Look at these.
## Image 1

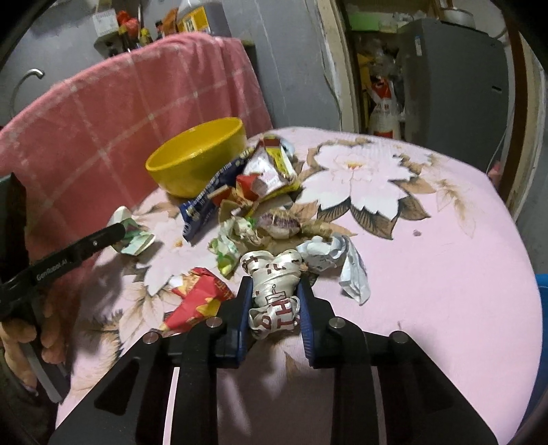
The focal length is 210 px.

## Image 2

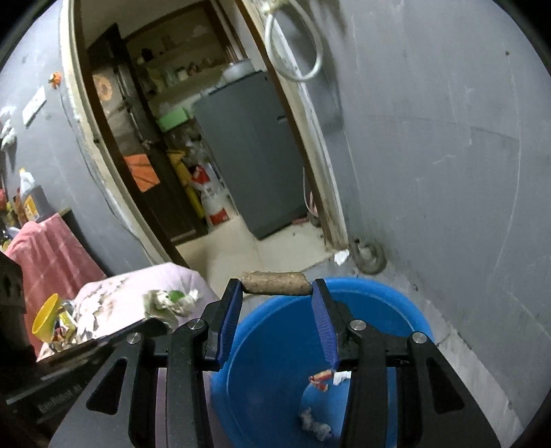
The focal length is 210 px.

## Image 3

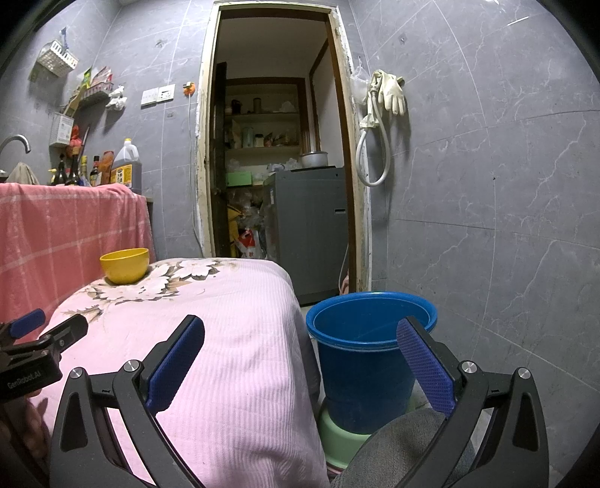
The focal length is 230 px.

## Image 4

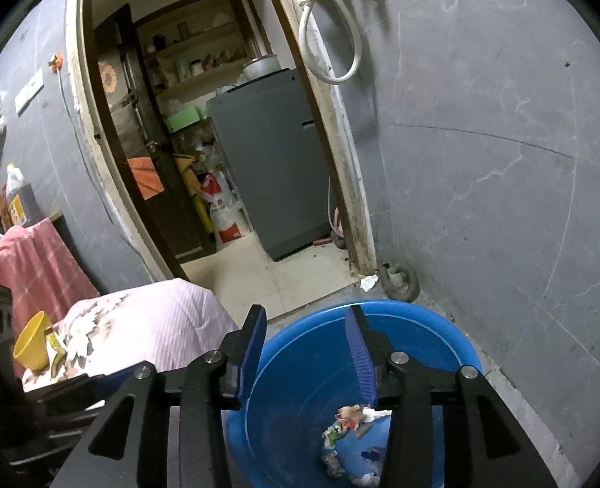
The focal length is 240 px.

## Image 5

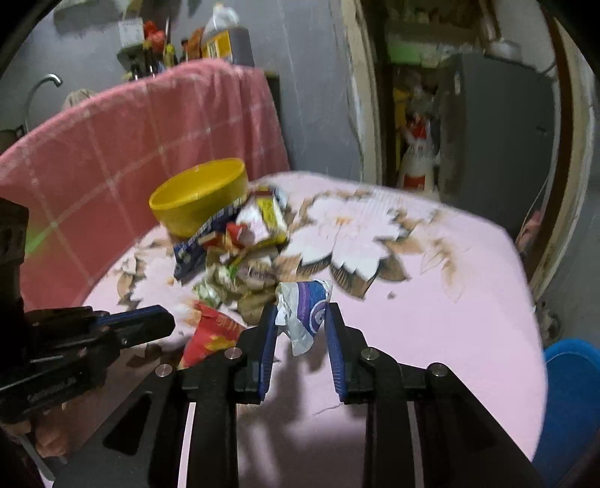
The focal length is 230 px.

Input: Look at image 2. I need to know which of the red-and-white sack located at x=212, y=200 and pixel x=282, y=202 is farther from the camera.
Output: The red-and-white sack located at x=212, y=200
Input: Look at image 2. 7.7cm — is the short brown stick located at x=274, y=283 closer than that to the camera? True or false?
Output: False
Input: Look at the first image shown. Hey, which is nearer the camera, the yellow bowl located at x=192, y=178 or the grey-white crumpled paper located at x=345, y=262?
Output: The grey-white crumpled paper
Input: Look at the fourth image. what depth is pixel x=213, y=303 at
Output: About 33.9cm
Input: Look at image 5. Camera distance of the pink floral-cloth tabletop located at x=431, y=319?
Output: About 12.4cm
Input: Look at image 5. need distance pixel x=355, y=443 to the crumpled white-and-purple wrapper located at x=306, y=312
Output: About 7.5cm
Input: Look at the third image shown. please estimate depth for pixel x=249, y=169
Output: About 213.2cm
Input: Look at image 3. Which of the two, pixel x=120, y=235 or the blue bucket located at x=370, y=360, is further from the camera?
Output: Pixel x=120, y=235
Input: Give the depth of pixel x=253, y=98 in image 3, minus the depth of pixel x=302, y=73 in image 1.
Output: 150.0cm
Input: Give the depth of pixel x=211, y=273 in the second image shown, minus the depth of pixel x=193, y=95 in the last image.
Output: 86.0cm
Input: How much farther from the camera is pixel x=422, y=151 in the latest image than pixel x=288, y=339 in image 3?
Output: 92.2cm
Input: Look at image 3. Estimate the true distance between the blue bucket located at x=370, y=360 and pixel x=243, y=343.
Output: About 20.5cm
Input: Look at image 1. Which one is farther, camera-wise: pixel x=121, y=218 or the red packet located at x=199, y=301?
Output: Pixel x=121, y=218
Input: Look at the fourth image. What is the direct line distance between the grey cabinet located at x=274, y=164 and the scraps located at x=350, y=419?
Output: About 95.8cm
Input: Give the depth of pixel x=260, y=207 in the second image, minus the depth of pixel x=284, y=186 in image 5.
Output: 83.5cm
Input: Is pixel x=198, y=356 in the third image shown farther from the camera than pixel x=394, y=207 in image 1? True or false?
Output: True
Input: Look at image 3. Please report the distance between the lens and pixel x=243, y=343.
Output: About 23.0cm
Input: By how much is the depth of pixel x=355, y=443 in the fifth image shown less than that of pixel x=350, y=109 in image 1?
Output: 42.4cm
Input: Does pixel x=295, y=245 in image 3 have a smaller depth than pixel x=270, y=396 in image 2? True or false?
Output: False
